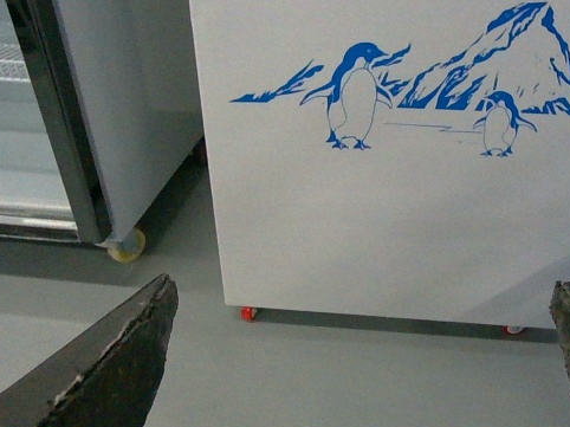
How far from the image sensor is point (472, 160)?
21.95 inches

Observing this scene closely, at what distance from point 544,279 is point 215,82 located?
0.511 m

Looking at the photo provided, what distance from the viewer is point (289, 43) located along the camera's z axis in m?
0.522

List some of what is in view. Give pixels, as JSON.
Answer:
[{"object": "grey floor", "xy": [358, 402]}, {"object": "plain grey-white appliance", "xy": [122, 84]}]

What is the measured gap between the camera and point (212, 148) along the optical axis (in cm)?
59.3

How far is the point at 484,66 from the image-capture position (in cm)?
48.8

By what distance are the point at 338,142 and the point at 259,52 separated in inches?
5.44

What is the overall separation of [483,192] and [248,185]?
0.300 meters

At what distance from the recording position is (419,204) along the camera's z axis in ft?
1.965

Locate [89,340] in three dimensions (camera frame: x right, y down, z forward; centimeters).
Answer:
(-3.1, 2.0, 7.9)

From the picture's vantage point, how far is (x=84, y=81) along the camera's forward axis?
66.3 centimetres

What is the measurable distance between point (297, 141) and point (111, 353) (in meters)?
0.518

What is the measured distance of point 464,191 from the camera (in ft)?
1.906

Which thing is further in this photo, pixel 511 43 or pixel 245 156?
pixel 245 156

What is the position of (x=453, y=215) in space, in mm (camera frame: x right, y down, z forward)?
(220, 3, 601)

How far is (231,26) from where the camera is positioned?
1.715 feet
